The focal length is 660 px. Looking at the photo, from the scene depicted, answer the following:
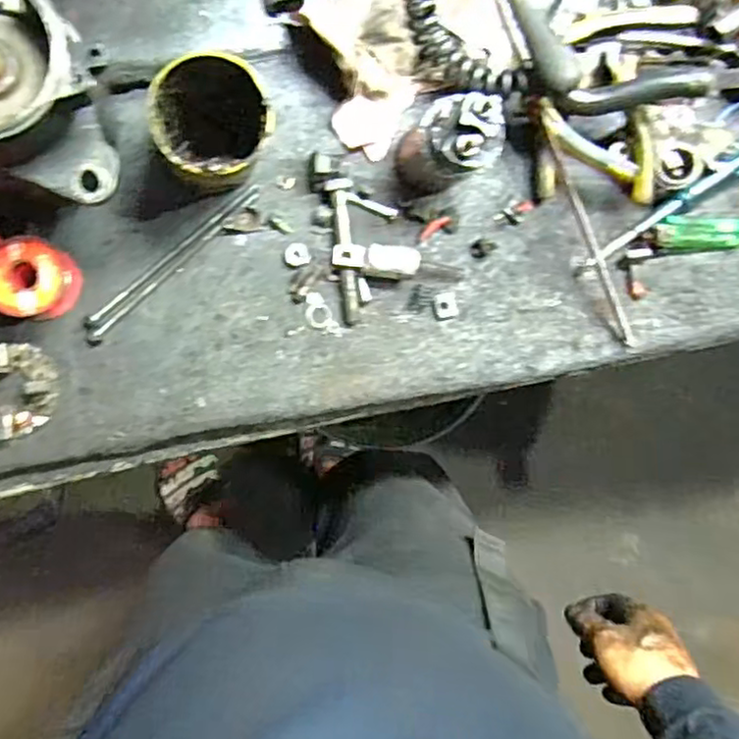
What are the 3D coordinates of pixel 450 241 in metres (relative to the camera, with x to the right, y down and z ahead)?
(0.062, -0.103, 0.532)

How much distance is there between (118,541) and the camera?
3.893 feet

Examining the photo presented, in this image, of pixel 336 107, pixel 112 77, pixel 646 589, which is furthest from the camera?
pixel 646 589

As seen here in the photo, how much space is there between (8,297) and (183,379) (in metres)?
0.139

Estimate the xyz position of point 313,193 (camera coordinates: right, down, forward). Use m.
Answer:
(-0.045, -0.138, 0.506)

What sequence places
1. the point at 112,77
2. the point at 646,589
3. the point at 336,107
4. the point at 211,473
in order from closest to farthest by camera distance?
1. the point at 112,77
2. the point at 336,107
3. the point at 211,473
4. the point at 646,589

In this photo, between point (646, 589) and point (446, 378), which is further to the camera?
point (646, 589)

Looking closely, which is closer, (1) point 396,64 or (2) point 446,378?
(1) point 396,64

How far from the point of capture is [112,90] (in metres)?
0.453

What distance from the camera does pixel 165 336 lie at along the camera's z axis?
1.610 ft

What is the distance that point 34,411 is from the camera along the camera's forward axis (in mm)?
460

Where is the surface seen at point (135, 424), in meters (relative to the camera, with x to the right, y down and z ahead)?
(-0.177, 0.041, 0.488)

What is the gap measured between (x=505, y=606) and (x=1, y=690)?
1.075m

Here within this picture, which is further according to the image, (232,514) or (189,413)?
(232,514)

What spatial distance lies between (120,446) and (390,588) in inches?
9.32

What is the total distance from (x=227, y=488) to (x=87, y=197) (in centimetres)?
89.6

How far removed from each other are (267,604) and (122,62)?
16.28 inches

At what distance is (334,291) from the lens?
0.514m

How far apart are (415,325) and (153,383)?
0.682ft

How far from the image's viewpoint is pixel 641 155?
20.43 inches

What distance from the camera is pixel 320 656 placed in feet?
1.566

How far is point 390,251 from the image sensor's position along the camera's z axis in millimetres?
502

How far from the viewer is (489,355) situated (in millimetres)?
544
